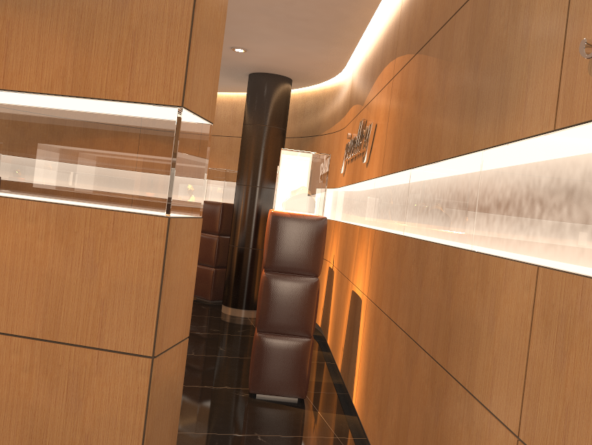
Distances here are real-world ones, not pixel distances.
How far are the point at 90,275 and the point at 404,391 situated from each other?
5.82ft

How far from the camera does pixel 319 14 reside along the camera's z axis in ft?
18.0

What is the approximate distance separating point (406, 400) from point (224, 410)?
5.89ft

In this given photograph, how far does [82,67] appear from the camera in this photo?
2260mm

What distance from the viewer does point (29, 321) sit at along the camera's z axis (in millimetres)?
2293

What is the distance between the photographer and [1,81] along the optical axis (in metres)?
2.31

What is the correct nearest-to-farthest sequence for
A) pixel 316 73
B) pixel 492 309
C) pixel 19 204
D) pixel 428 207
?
pixel 492 309, pixel 19 204, pixel 428 207, pixel 316 73

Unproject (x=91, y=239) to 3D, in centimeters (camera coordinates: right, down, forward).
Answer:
(-76, 6, 226)

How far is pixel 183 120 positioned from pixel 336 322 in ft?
14.2

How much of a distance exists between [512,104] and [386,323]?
1997 mm

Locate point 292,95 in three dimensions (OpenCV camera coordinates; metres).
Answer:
(-0.05, -1.93, 9.26)

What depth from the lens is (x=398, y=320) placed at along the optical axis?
3.52 metres

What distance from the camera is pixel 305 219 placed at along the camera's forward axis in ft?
15.9

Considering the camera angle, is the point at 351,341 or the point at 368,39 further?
the point at 368,39

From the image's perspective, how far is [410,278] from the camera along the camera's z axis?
3354mm

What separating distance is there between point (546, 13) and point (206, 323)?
621 cm

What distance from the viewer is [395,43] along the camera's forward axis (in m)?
4.62

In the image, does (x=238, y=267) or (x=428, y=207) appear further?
(x=238, y=267)

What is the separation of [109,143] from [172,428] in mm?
1198

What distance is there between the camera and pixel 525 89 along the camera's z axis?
2.05 m

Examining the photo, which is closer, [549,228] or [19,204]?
[549,228]

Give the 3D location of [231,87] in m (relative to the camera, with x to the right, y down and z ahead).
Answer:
(-1.01, -2.12, 9.54)

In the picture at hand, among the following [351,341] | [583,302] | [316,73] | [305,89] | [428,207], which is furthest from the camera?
[305,89]
